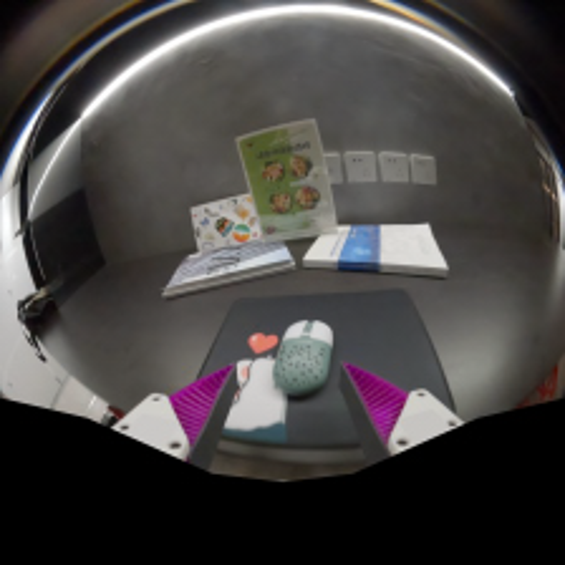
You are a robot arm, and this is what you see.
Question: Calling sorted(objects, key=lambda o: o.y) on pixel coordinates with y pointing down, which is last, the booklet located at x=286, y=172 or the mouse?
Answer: the mouse

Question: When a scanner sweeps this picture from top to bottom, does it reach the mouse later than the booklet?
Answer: yes

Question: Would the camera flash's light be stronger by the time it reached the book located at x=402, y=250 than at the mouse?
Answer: no

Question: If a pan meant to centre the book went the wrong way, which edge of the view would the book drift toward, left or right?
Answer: right

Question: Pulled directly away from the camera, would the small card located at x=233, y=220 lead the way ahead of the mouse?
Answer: yes

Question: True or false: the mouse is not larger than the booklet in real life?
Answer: true

